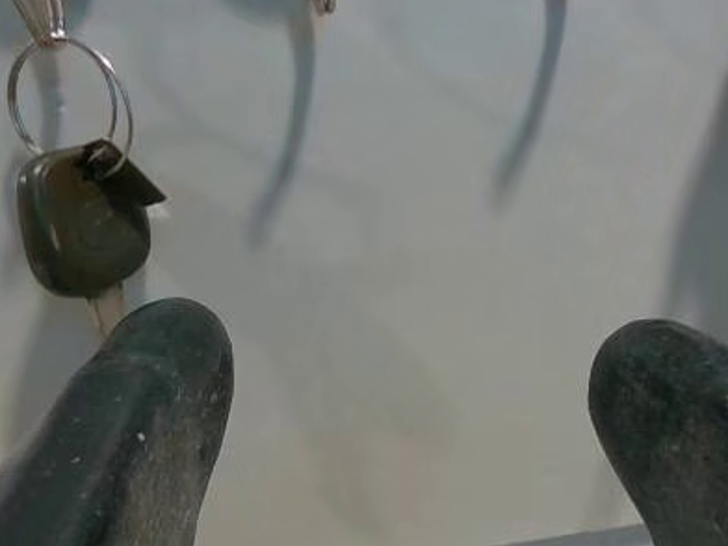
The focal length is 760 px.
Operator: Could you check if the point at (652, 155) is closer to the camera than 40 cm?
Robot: Yep
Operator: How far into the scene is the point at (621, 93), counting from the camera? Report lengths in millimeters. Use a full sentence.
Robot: From where the picture was taken, the point at (621, 93) is about 198 mm away.
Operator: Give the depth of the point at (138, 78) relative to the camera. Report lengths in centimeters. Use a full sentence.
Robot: The camera is separated from the point at (138, 78) by 18 cm.
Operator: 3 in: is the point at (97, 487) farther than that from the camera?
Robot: Nope
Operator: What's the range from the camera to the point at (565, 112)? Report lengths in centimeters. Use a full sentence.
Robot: The camera sees the point at (565, 112) at a depth of 20 cm.
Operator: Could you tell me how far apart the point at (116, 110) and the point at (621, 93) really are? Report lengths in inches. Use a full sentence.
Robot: The segment joining the point at (116, 110) and the point at (621, 93) has a length of 5 in.
